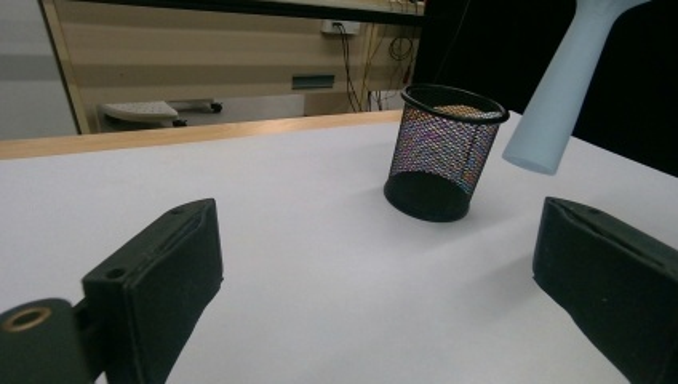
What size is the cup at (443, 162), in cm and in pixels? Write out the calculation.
Actual size ≈ 12.4 cm
Edges: (433, 220), (457, 91)
Size in the image = √((457 - 433)² + (220 - 91)²) = 131 px
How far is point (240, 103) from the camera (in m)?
2.233
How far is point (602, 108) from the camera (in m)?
0.865
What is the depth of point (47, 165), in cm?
30.9
